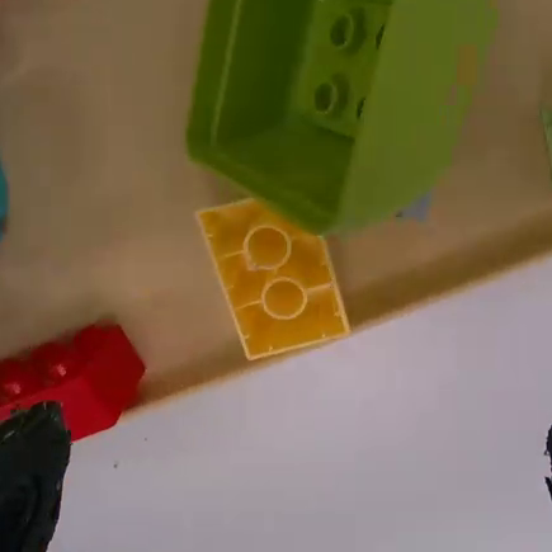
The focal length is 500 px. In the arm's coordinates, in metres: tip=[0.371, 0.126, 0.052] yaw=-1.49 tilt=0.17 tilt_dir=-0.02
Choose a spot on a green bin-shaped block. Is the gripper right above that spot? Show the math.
Green bin-shaped block: at (421, 95)
Spot straight below the gripper: (303, 313)
Error right in the image ~ 0.022 m
Error up in the image ~ 0.062 m
Image right, in the arm's axes = (cos(yaw), sin(yaw)) = (cos(-1.49), sin(-1.49)) = (0.081, -0.997)
Image up, in the arm's axes = (-sin(yaw), cos(yaw)) = (0.997, 0.081)
Move = error right * image right + error up * image up = 0.022 * (0.081, -0.997) + 0.062 * (0.997, 0.081) = (0.064, -0.017) m
Goal = tip + move = (0.371, 0.126) + (0.064, -0.017) = (0.435, 0.109) m
Distance to move = sqrt(0.064**2 + (-0.017)**2) = 0.066 m
Lined up (within 0.02 m)? 0.066 >= 0.02, so no
